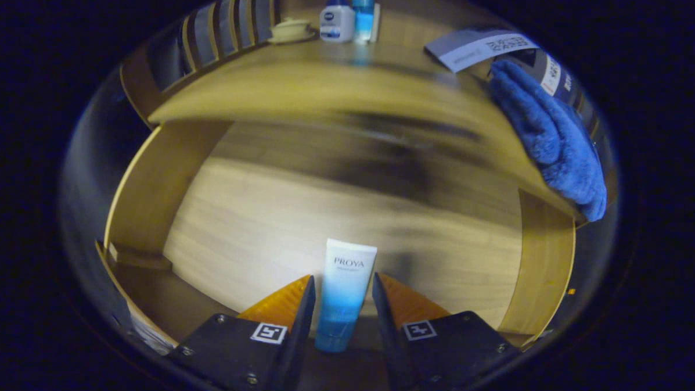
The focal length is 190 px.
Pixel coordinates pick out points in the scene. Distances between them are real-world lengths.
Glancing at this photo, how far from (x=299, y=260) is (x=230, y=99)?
0.603 feet

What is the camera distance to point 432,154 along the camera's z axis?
0.226 metres

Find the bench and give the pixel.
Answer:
(294,89)

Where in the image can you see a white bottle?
(337,22)

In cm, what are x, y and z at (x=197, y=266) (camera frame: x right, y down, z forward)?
(-19.8, 10.2, 17.3)

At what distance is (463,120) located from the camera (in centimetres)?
10.9

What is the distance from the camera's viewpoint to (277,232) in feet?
0.623

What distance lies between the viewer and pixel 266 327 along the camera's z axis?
0.058 metres

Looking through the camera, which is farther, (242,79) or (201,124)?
(201,124)

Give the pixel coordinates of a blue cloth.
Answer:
[555, 135]

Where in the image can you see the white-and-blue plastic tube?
(343, 296)

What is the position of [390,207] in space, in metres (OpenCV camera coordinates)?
(0.046, 0.015, 0.199)

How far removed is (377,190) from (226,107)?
0.570 feet

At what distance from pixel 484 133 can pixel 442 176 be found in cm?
11.3

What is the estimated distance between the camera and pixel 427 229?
188mm

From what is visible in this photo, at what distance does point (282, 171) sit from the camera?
21.9cm

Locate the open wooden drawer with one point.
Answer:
[143, 182]

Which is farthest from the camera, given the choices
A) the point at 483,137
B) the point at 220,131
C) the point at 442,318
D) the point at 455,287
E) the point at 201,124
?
the point at 220,131

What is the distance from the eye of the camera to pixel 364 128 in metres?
0.104

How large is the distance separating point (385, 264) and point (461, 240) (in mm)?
95

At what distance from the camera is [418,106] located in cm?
11.1
